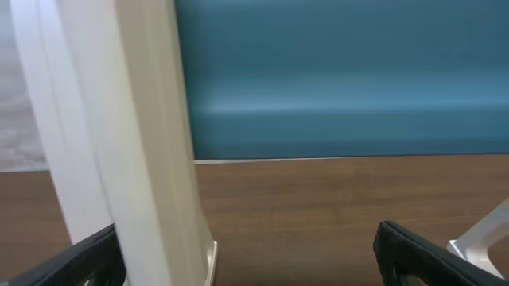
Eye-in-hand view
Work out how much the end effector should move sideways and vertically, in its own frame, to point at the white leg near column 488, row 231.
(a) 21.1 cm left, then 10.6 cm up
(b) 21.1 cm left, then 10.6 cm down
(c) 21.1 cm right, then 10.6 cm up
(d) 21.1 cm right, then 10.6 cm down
d
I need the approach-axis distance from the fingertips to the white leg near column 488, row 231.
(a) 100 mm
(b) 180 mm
a
